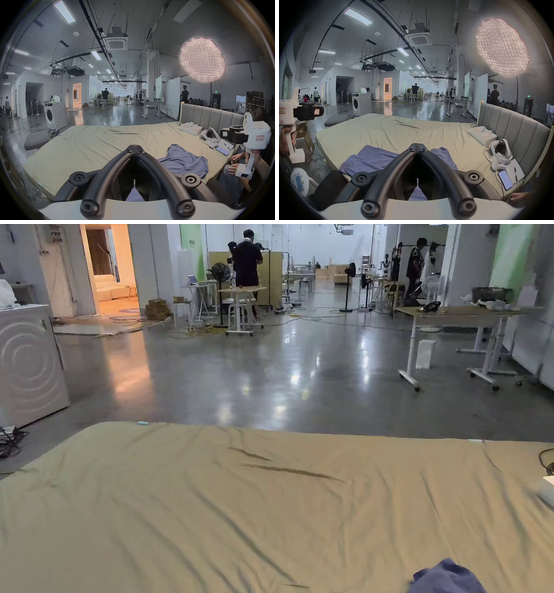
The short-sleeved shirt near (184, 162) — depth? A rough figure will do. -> 44 cm.
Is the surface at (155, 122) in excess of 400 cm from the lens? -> No.
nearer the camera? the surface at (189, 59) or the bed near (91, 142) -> The bed near (91, 142).
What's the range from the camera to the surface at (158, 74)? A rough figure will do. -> 620 cm.
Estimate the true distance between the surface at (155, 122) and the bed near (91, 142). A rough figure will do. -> 260 cm.
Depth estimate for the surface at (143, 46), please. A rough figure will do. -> 520 cm.
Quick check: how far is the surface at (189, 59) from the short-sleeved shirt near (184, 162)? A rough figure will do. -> 148 cm.
